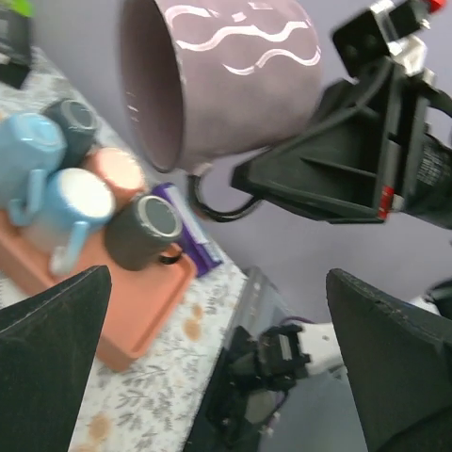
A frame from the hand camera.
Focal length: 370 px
Hit the tray near x=145, y=296 from its right side, as seen in the image: would it move toward the picture's middle? no
Suppose the tray near x=145, y=296 and a cup placed at the exact middle of the image trade positions. Which way does the cup travel, left or right? left
